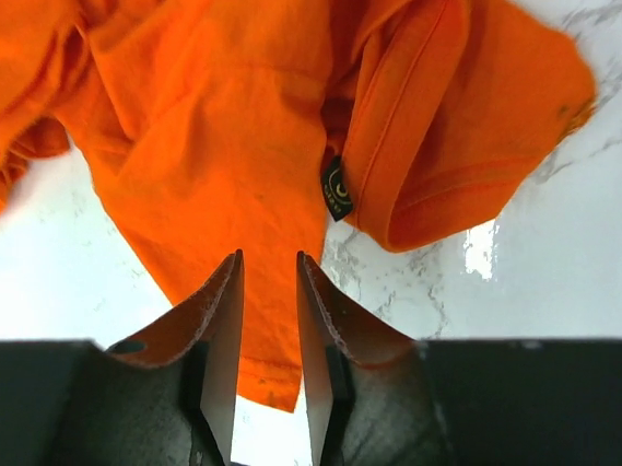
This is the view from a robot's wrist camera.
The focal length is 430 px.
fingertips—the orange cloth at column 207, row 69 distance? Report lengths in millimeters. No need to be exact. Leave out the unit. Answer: 69
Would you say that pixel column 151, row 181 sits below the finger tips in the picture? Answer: no
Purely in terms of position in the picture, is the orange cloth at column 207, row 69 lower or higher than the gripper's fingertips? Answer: higher
